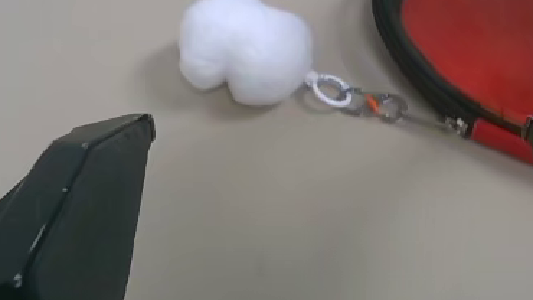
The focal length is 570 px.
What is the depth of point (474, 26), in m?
0.299
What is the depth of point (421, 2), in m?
0.308
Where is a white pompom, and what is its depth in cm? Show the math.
Location: (248, 45)
Opposite edges: (182, 26), (309, 68)
Size in the image = sqrt((309 - 182)^2 + (68 - 26)^2) = 134 px
Physical size ≈ 6.2 cm
Depth = focal length * physical size / size in the image = 570 * 6.2 / 134 = 26.4 cm
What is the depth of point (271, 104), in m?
0.269
